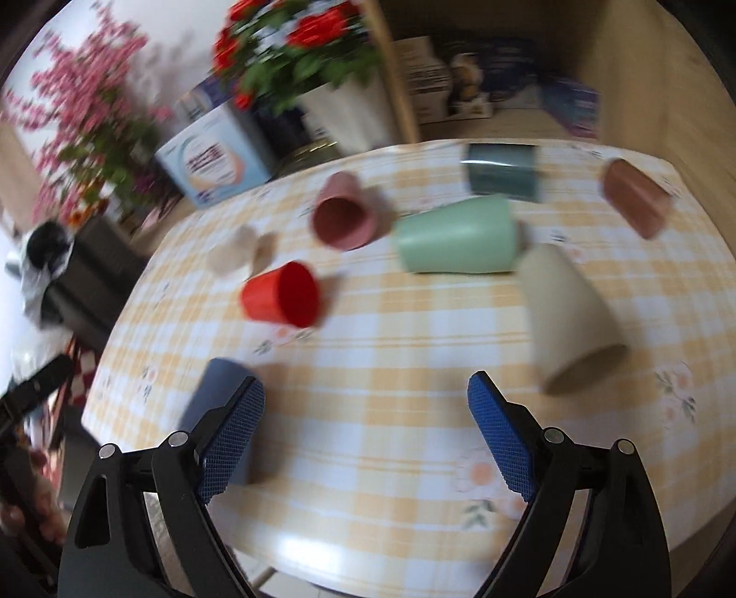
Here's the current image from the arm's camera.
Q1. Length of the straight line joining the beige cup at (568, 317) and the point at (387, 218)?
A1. 0.249 meters

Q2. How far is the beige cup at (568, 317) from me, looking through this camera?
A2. 0.143 meters

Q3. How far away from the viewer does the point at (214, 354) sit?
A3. 0.302 meters

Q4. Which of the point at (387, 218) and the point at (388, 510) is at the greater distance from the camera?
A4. The point at (387, 218)

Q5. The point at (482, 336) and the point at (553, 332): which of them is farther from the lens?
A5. The point at (482, 336)

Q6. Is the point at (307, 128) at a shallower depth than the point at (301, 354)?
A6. No

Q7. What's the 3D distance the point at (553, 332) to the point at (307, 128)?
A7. 0.753 meters

